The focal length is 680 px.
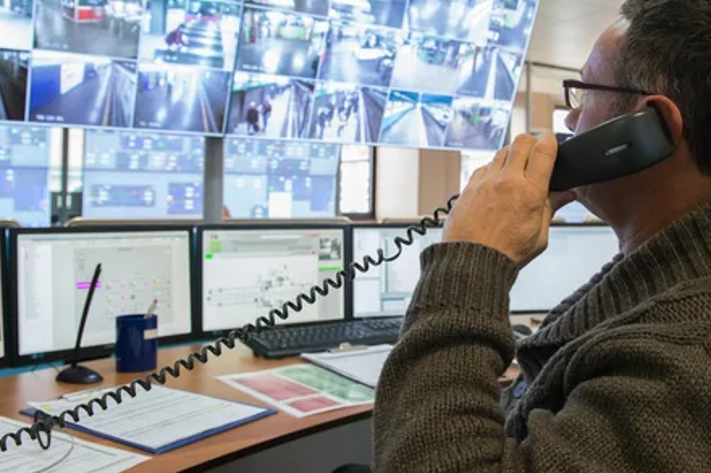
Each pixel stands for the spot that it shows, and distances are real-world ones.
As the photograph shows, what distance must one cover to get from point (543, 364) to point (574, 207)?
1926 millimetres

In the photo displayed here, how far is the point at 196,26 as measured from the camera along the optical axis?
2.40 meters

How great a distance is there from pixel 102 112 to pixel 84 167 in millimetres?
2767

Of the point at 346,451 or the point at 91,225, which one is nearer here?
the point at 91,225

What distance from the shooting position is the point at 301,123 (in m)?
2.69

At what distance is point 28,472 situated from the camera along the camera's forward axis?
1052 mm

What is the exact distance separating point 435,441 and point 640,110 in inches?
19.1

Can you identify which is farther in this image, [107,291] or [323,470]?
[323,470]

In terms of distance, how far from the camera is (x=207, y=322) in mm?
1909

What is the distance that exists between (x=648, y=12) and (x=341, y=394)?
3.16 feet

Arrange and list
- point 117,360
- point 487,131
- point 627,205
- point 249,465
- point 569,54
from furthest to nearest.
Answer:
point 569,54 > point 487,131 > point 249,465 > point 117,360 > point 627,205

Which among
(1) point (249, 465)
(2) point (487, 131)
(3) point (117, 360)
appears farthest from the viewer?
(2) point (487, 131)

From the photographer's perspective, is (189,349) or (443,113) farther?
(443,113)

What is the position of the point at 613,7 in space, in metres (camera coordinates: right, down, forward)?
(2.17, -1.93, 5.64)

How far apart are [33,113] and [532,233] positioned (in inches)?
74.9

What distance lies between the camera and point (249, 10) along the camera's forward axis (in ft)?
8.15

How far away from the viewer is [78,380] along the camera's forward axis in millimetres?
1557

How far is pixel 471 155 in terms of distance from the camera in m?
3.49

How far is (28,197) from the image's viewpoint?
4787mm

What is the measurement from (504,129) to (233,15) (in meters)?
1.40

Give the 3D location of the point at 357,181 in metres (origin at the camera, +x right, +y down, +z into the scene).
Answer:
(0.02, -0.51, 6.37)

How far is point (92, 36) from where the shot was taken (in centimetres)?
226

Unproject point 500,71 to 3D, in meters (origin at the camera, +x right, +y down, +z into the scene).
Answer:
(0.66, -0.76, 3.10)
